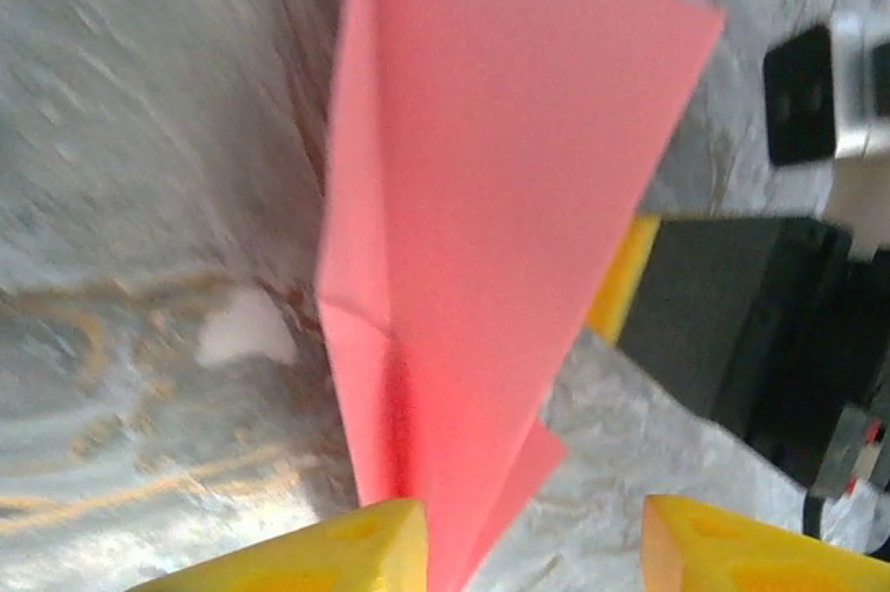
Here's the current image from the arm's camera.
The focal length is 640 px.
> How far should I advance the hand so its fingertips are level with the paper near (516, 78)? Use cm. Leave out the unit.
6.3
> Up or down relative to the camera picture to get the arm pointing at the paper?
up
